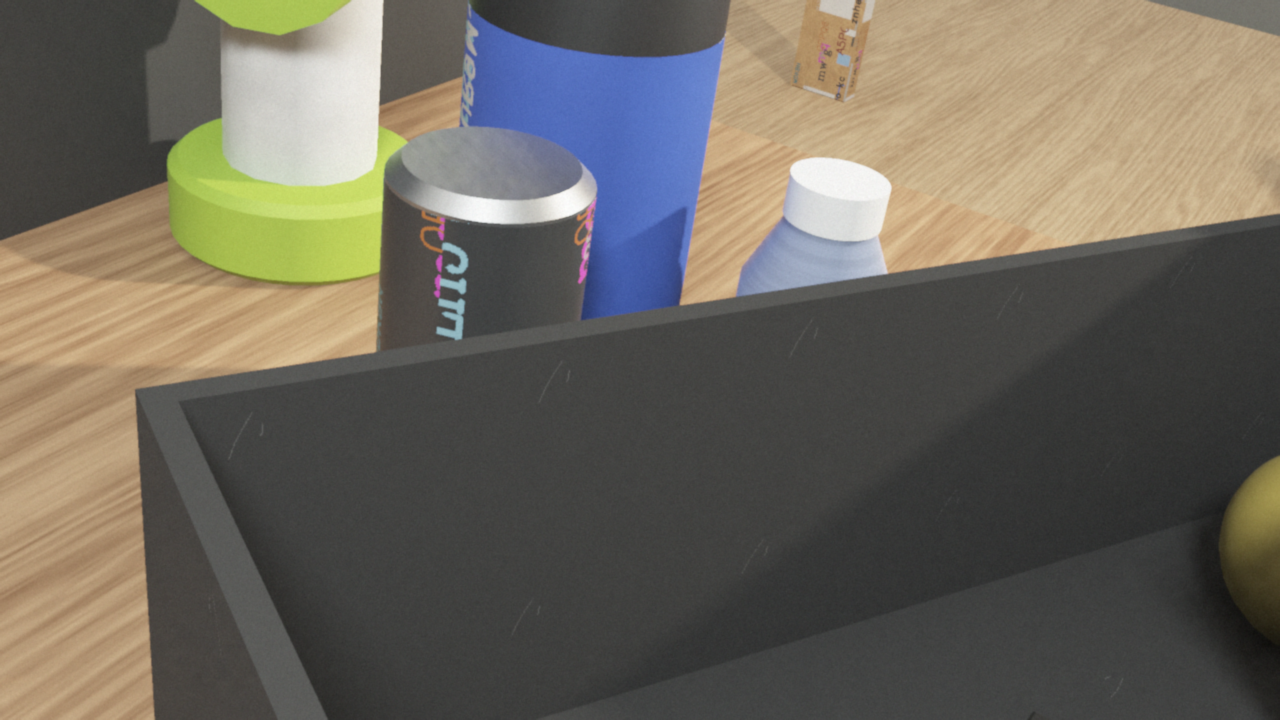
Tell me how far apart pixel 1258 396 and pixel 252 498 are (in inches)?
13.33

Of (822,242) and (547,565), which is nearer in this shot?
(547,565)

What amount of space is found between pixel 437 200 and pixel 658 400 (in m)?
0.070

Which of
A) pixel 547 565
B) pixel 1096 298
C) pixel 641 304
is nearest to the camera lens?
pixel 547 565

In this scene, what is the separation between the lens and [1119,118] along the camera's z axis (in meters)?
3.532

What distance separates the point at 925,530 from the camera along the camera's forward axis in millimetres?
410

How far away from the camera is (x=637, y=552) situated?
0.352 meters

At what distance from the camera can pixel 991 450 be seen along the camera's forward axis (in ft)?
1.332

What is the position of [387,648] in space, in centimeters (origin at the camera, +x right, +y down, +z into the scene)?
(-5.9, 6.7, 32.6)

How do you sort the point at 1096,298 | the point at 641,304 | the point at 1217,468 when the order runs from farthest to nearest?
the point at 1217,468, the point at 641,304, the point at 1096,298

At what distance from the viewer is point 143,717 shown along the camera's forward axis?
35.3cm

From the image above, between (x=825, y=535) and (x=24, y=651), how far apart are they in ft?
0.709

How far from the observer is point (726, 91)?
3.310m

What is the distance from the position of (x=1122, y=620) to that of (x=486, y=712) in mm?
206

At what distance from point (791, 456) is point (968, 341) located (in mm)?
58

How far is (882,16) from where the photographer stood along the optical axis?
159.14 inches

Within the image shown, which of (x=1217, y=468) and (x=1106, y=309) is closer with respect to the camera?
(x=1106, y=309)

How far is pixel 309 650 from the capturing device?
314 mm

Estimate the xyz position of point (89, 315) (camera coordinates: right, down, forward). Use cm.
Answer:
(-20.2, -1.6, 51.3)

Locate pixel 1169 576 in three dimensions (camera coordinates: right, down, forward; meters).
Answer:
(0.174, 0.071, 0.459)

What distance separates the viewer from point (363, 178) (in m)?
0.563

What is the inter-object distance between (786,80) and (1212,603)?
3090 millimetres
